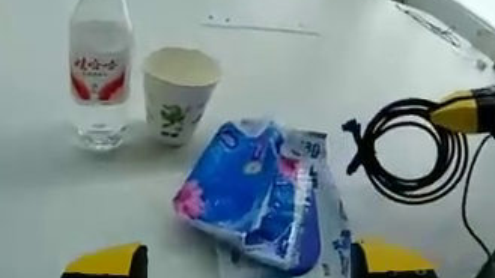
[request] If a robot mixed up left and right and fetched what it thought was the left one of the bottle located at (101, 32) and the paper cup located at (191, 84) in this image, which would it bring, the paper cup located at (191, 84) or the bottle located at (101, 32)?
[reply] The paper cup.
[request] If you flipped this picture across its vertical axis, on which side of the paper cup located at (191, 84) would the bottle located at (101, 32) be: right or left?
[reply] Right.
